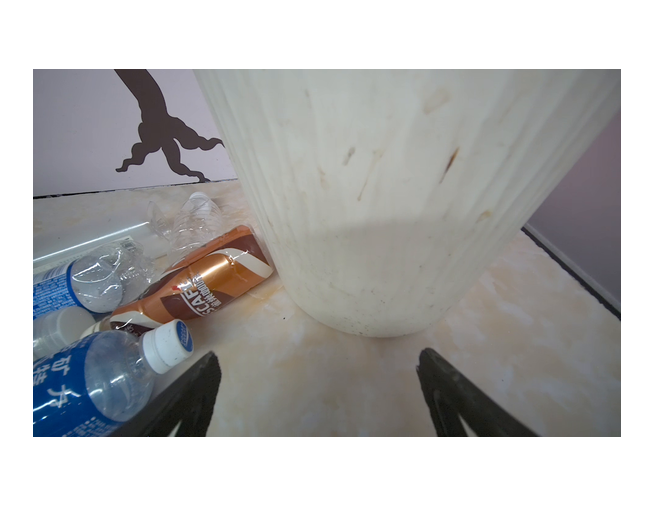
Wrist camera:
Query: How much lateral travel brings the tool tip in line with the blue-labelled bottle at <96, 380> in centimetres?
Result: Should be 13.0 cm to the left.
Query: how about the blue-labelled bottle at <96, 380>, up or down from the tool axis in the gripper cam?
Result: Down, in its own frame.
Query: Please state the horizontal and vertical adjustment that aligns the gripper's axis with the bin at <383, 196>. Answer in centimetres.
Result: It needs 2.7 cm to the right and 6.6 cm up.
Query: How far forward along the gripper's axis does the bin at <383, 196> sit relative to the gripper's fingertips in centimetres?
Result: That'd be 1.9 cm.
